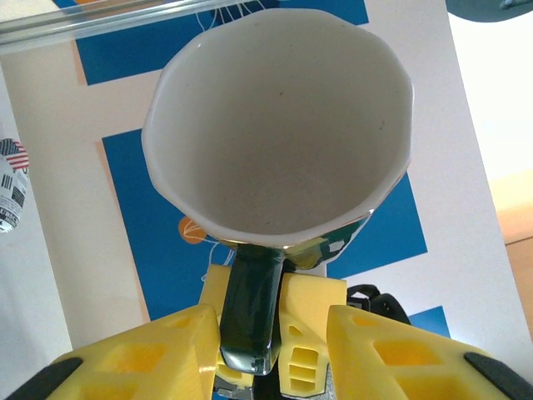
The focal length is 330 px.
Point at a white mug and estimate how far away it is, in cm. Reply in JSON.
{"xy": [274, 124], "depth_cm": 14.7}
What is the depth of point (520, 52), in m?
1.791
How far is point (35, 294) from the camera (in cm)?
53.2
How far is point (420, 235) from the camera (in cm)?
72.5
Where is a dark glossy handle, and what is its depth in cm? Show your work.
Position in the image: (250, 308)
Edge pixels: (223, 308), (277, 311)
Apparent span = sqrt((277 - 223)^2 + (311 - 308)^2) = 54 px
Actual span ≈ 1.7 cm
Distance = focal length * actual span / apparent span = 330 * 1.7 / 54 = 10.4 cm
